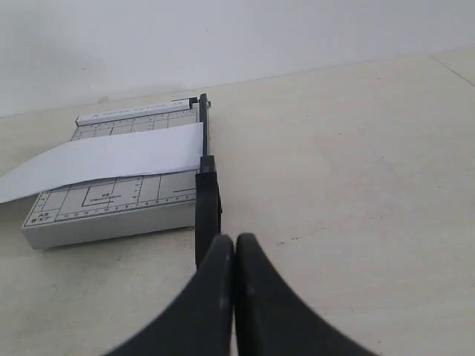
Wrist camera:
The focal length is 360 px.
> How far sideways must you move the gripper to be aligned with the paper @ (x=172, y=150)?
7.3 cm left
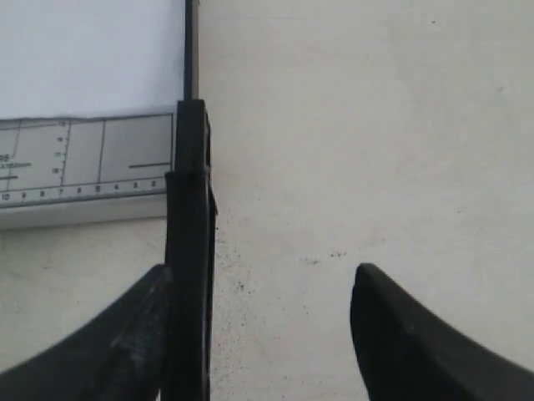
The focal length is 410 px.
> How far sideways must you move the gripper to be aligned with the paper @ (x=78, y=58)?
11.7 cm left
